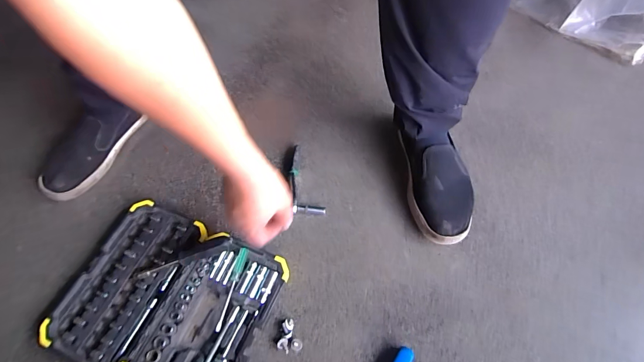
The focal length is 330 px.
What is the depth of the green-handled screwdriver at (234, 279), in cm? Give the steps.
Edge pixels: (245, 248), (215, 331)
Real span across the line of sight ≈ 14.4 cm
Apparent span = √((245 − 215)² + (331 − 248)²) = 88 px
Distance from the camera = focal length × real span / apparent span = 330 × 14.4 / 88 = 54.0 cm
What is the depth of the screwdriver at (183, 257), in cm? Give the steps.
Edge pixels: (139, 279), (229, 235)
Real span across the line of sight ≈ 16.7 cm
Apparent span = √((229 − 139)² + (279 − 235)²) = 100 px
Distance from the camera = focal length × real span / apparent span = 330 × 16.7 / 100 = 55.1 cm
